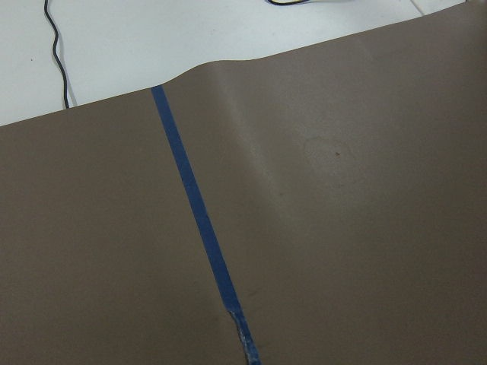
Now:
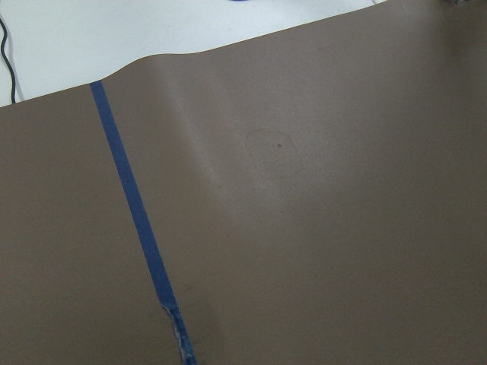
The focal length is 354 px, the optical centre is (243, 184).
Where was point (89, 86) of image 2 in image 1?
[150, 90]
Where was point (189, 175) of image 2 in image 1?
[250, 181]
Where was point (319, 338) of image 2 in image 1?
[383, 348]
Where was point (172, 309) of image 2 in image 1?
[237, 313]
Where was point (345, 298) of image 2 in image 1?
[407, 309]
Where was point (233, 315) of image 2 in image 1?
[296, 322]
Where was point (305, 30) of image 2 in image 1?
[360, 38]
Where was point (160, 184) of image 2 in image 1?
[221, 189]
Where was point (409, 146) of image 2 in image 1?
[467, 158]
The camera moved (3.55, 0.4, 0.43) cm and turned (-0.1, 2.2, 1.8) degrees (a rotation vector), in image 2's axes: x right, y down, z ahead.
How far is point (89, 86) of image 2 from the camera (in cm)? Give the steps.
Same point in image 1: (150, 90)
Lens distortion: small
Without the rotation = (150, 90) rotated by (0.1, -2.2, -1.8) degrees = (132, 92)
Disparity in x = 132 − 89 = 43 px
Pixels from centre = 132 − 243 = -111 px
Depth = (focal length × move right − pixels from centre × move ahead) / disparity = (354 × 3.55 − (-111) × 0.43) / 43 = (1256.7 − (-47.73)) / 43 = 1304.43 / 43 = 30.3 cm
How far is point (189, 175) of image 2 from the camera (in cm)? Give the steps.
Same point in image 1: (250, 181)
Lens distortion: small
Without the rotation = (250, 181) rotated by (0.1, -2.2, -1.8) degrees = (236, 180)
Disparity in x = 236 − 189 = 47 px
Pixels from centre = 236 − 243 = -7 px
Depth = (focal length × move right − pixels from centre × move ahead) / disparity = (354 × 3.55 − (-7) × 0.43) / 47 = (1256.7 − (-3.01)) / 47 = 1259.71 / 47 = 26.8 cm
